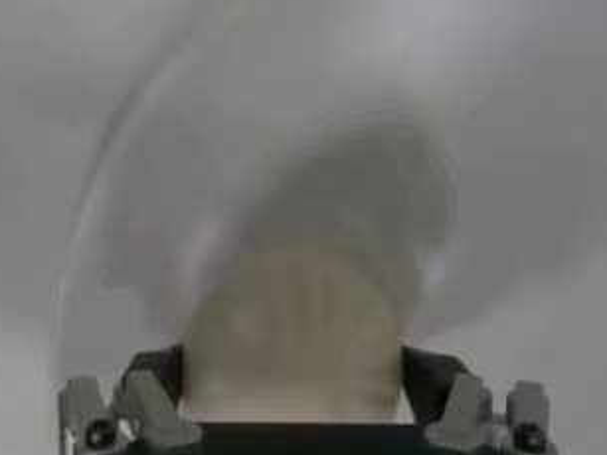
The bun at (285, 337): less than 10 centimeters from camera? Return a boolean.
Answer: false
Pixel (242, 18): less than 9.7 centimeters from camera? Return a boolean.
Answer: false
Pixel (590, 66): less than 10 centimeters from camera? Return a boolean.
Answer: false
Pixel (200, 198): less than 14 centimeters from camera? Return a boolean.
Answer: false
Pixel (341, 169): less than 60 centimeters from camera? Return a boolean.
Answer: true
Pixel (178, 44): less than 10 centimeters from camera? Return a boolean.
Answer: false
